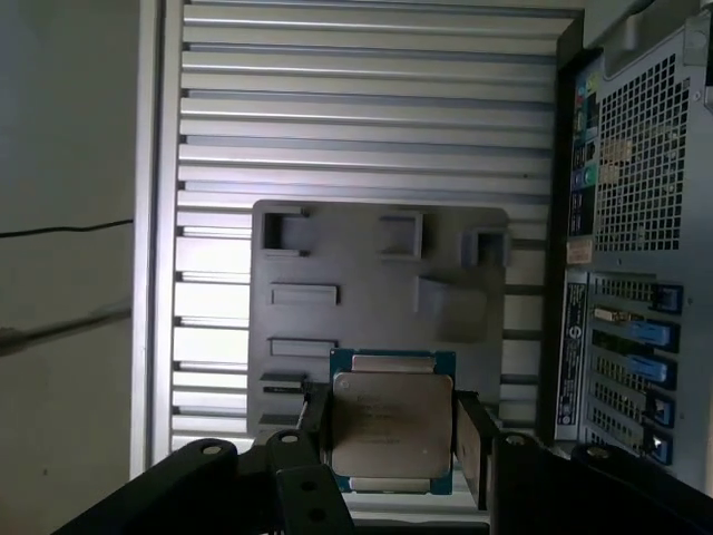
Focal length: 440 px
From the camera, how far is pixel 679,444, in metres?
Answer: 0.228 m
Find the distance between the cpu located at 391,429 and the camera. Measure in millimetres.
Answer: 156 mm
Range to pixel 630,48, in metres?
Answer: 0.286 m
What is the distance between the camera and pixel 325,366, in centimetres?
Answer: 38.0 cm
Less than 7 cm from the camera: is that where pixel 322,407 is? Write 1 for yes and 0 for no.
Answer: 0
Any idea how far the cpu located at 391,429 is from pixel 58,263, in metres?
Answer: 1.362 m
